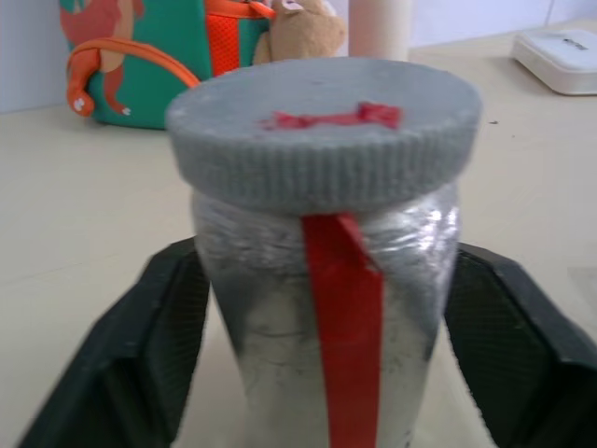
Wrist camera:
### Measure the spot at pixel [277, 353] to the spot at pixel [220, 297], straight line. In centimetres, please. Answer in a sentence.
The actual distance between the spot at pixel [277, 353] and the spot at pixel [220, 297] is close to 1.4 cm.

### How far is the spot at pixel [117, 58] located from the spot at pixel [150, 57] in centimetres? Answer in a sentence.
The vector from the spot at pixel [117, 58] to the spot at pixel [150, 57] has a length of 3.9 cm.

### Give me the range from the camera to the spot at pixel [564, 95]. In centimetres, please. Answer in a sentence.
The spot at pixel [564, 95] is at a depth of 38.7 cm.

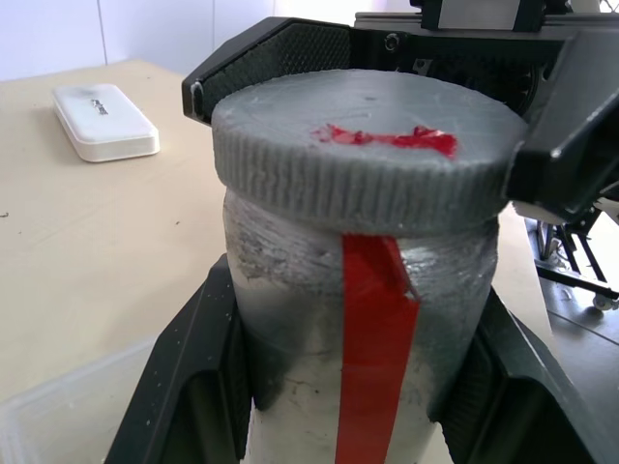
### Measure the spot at pixel [253, 376] to the spot at pixel [132, 140], straight line. In centimetres, please. Answer in a sentence.
The actual distance between the spot at pixel [253, 376] and the spot at pixel [132, 140] is close to 41.7 cm.

### How far is the spot at pixel [215, 77] located from the spot at pixel [413, 60] in centimetres? Answer in a sentence.
The vector from the spot at pixel [215, 77] to the spot at pixel [413, 60] has a length of 5.7 cm.

### Give me the range from the camera to the spot at pixel [430, 34]. In centimetres, please. Answer in a sentence.
The spot at pixel [430, 34] is at a depth of 9.7 cm.

